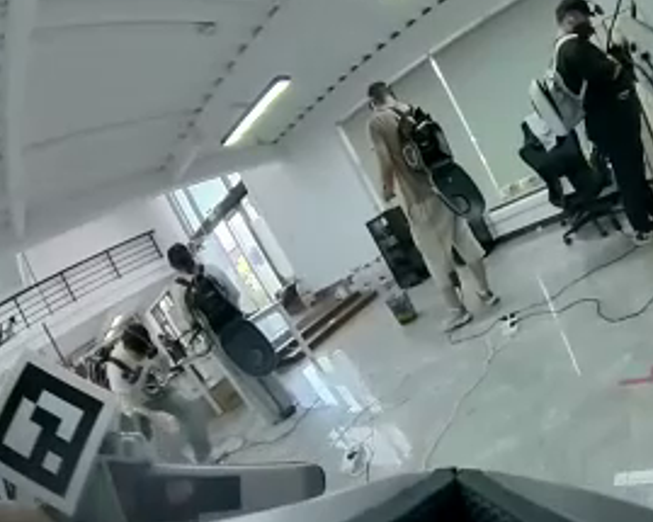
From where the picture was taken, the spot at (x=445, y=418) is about 159.6 cm away.
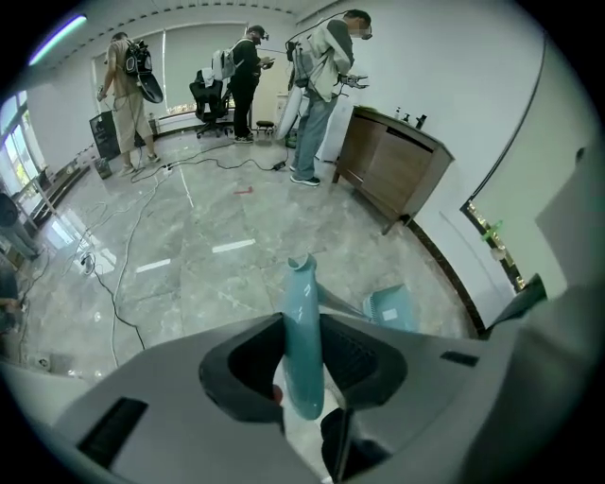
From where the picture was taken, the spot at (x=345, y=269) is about 80.0 cm away.
